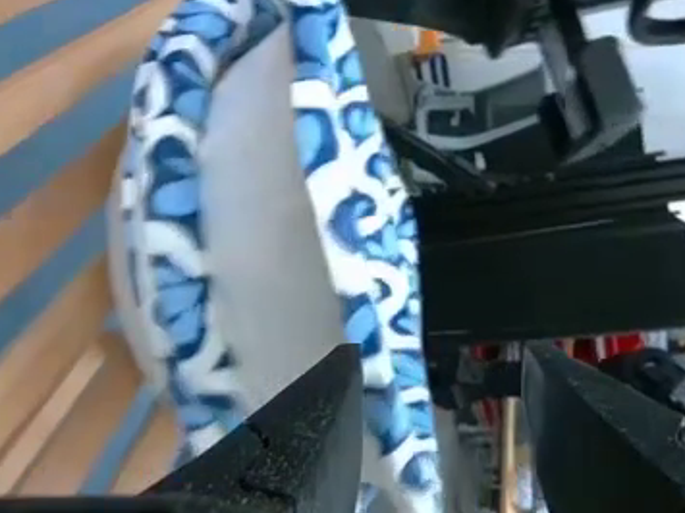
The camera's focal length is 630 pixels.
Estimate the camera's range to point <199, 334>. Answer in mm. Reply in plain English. Point <199, 334> appears at a camera distance of 147 millimeters.
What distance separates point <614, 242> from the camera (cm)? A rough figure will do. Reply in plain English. Looking through the camera, point <614, 242> is about 297 centimeters away.
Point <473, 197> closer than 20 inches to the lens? Nope.
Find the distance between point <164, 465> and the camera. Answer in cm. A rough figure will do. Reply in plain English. Point <164, 465> appears at a camera distance of 21 centimeters.
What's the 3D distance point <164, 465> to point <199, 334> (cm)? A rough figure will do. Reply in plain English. The real-world distance between point <164, 465> and point <199, 334> is approximately 8 centimeters.
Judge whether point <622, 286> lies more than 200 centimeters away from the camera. Yep.
